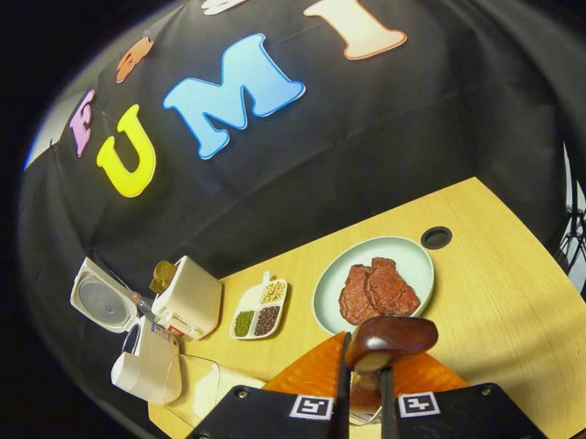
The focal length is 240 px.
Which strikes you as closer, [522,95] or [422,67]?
[522,95]

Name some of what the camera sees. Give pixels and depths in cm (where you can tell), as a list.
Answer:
- dark wooden spoon (392,336): 6.4 cm
- cooker (144,366)
- clear container (196,388)
- pale green plate (331,289): 37.4 cm

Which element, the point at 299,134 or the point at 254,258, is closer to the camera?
the point at 299,134

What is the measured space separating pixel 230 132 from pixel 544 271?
2.397ft

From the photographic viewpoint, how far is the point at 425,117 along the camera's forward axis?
0.436 meters

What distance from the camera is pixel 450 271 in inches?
10.12

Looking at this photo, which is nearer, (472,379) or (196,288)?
(472,379)

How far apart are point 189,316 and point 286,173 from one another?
1.574ft

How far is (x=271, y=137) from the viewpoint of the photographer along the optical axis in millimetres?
574

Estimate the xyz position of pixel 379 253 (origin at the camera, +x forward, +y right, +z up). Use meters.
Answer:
(0.364, 0.142, -0.064)

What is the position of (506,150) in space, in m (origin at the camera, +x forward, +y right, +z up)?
(0.348, 0.468, 0.203)

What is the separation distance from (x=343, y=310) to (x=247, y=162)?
0.492m

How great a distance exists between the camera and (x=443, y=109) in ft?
1.336

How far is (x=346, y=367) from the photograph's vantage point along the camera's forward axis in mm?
85

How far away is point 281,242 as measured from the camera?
2.402ft

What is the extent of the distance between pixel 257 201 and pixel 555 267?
68.6 cm

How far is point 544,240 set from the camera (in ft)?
1.172

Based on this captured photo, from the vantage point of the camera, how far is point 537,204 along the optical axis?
0.331 meters
